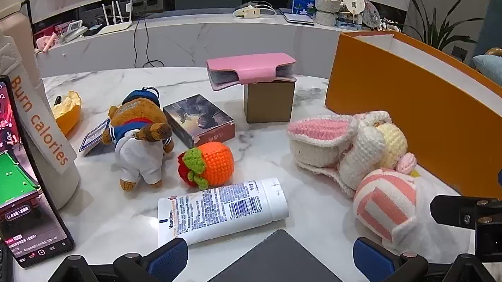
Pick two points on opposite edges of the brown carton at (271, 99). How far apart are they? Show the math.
Real size ≈ 6.1 cm
Opposite edges: (243, 101), (293, 99)
Size in pixels = sqrt((293 - 243)^2 + (101 - 99)^2) = 50 px
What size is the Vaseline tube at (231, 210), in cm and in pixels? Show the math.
Real size ≈ 11.1 cm
Opposite edges: (158, 225), (286, 199)
Size in pixels = sqrt((286 - 158)^2 + (225 - 199)^2) = 131 px
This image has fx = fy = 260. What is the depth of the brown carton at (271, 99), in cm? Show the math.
Distance = focal length * real size / size in pixels = 260 * 6.1 / 50 = 31.7 cm
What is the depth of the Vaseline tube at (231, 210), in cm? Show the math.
Distance = focal length * real size / size in pixels = 260 * 11.1 / 131 = 22.0 cm
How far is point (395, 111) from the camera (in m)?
0.292
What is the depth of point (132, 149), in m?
0.205
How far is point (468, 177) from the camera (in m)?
0.251
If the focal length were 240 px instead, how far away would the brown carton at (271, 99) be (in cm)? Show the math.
Distance = focal length * real size / size in pixels = 240 * 6.1 / 50 = 29.3 cm
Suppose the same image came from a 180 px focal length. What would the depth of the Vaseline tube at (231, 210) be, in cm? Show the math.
Distance = focal length * real size / size in pixels = 180 * 11.1 / 131 = 15.3 cm
